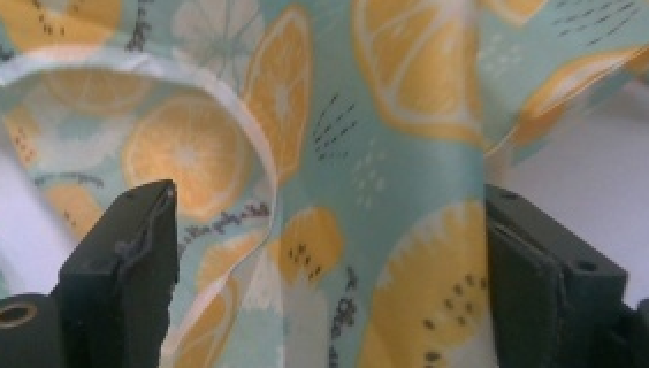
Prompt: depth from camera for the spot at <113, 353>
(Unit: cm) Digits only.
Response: 7.0

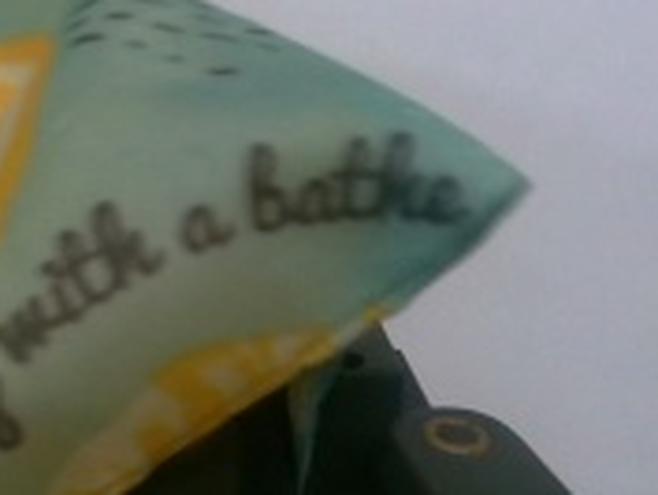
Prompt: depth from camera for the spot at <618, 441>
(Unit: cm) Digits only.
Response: 16.7

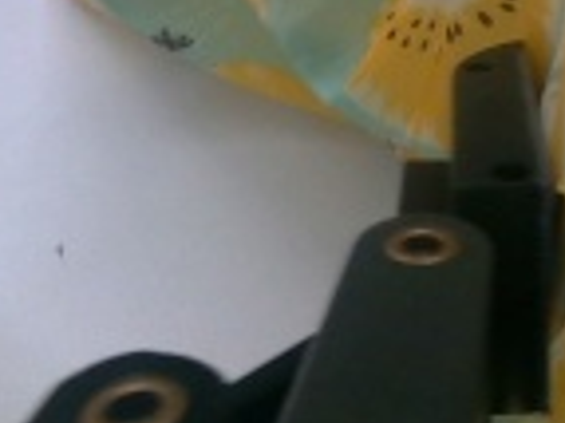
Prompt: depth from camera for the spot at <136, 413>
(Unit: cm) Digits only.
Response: 6.7

